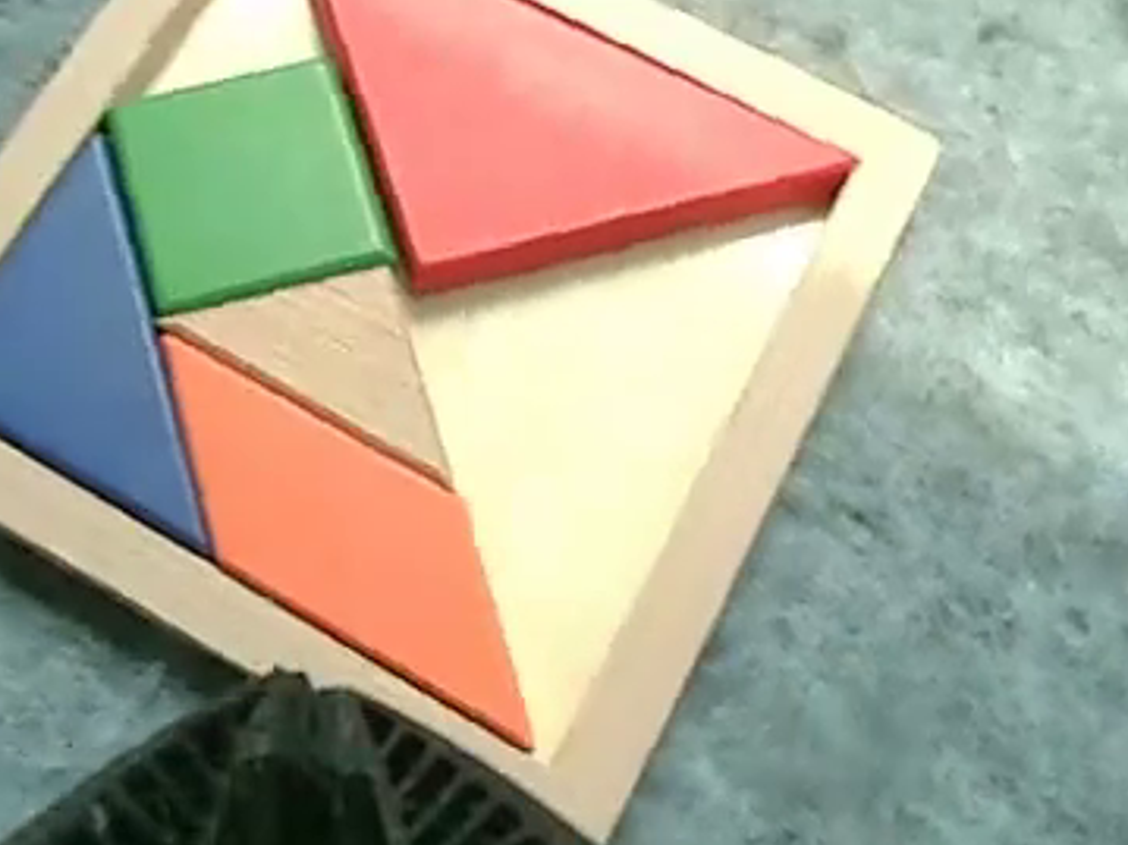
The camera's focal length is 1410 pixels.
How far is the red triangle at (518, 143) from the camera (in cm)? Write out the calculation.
True size ≈ 4.7 cm
Edges: (448, 288), (575, 25)
Apparent size = √((575 − 448)² + (288 − 25)²) = 292 px
Distance = focal length × true size / apparent size = 1410 × 4.7 / 292 = 22.7 cm
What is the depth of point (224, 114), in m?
0.211
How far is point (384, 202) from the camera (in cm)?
20.9
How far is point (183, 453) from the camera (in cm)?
19.5
